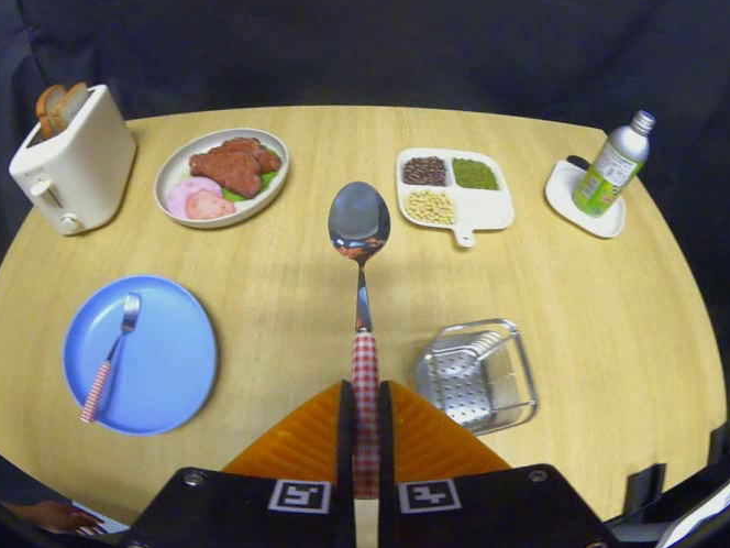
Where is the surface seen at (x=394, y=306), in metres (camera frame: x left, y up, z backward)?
(-0.031, -0.041, -0.387)

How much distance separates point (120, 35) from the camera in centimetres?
47.8

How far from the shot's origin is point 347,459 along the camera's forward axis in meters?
0.092

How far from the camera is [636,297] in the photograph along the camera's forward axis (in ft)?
1.266

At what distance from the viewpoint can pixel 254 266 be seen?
41.2 centimetres

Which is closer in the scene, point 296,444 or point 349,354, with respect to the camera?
point 296,444

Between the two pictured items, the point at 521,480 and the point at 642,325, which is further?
the point at 642,325

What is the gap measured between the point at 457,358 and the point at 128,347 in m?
0.354

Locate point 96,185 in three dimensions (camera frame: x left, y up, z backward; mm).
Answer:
(373, 128, -382)

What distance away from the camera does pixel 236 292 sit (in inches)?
15.48

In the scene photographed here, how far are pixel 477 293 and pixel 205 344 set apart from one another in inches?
11.89

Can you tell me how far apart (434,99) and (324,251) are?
468mm

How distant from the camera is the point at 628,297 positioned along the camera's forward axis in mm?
385

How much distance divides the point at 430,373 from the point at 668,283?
0.413m

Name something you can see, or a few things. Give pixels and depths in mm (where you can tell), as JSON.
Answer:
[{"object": "spoon", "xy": [361, 271]}, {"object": "tabletop", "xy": [598, 315], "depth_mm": 375}, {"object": "blue plate", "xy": [169, 369], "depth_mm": 329}]

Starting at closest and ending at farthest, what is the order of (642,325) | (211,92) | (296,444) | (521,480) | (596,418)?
(521,480) < (296,444) < (596,418) < (642,325) < (211,92)

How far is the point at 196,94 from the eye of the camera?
0.655 metres

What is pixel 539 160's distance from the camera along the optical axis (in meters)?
0.520
